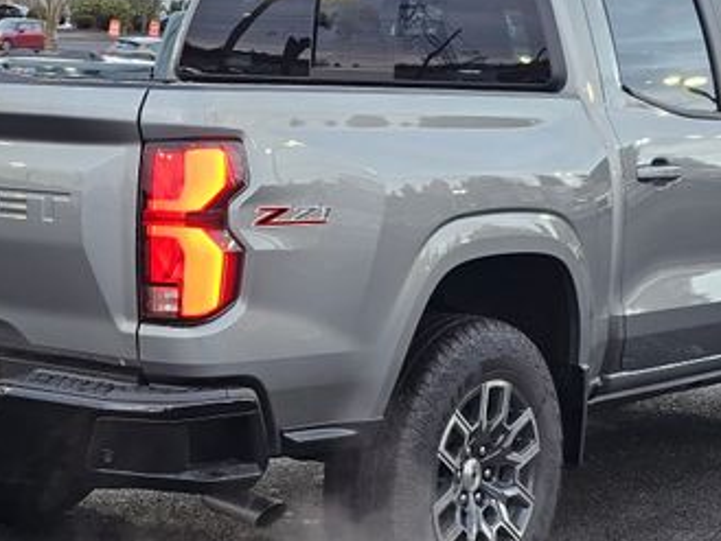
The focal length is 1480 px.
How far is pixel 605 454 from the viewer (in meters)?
6.19

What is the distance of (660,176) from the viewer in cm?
467

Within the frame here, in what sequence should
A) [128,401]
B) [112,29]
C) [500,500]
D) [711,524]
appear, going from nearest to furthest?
1. [128,401]
2. [500,500]
3. [711,524]
4. [112,29]

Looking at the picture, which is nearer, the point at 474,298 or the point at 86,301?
the point at 86,301

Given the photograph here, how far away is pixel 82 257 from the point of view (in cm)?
340

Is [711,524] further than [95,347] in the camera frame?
Yes

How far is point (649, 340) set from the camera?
478cm

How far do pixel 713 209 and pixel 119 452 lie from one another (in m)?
2.42

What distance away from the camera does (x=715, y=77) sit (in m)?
5.13

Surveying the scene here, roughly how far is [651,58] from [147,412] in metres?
2.36

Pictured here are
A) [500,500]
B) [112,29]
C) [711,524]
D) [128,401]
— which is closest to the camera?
[128,401]

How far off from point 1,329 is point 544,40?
6.39 feet

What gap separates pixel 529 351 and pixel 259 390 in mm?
1024

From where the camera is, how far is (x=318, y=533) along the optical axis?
4.38 m

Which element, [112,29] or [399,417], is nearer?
[399,417]

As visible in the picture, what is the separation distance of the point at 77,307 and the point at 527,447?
4.85 feet

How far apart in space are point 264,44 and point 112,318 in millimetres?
2178

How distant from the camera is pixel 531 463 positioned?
14.1ft

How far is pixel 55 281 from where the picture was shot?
345 centimetres

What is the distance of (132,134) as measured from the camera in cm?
335

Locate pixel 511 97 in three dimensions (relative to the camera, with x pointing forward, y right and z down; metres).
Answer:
(4.26, 0.43, -0.50)

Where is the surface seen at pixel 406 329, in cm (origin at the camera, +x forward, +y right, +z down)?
(379, 12, 15)

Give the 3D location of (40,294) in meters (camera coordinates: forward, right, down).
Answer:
(3.49, -0.76, 0.06)
